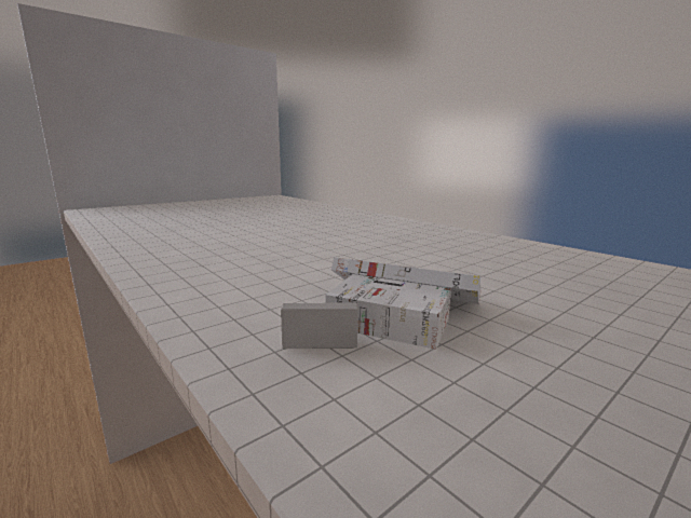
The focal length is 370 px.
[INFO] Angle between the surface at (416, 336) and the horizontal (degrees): 90 deg
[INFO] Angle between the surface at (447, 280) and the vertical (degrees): 31 deg
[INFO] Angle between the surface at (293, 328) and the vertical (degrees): 0 deg
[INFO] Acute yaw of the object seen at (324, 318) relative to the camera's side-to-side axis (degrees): 2 deg
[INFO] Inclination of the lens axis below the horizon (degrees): 16 deg
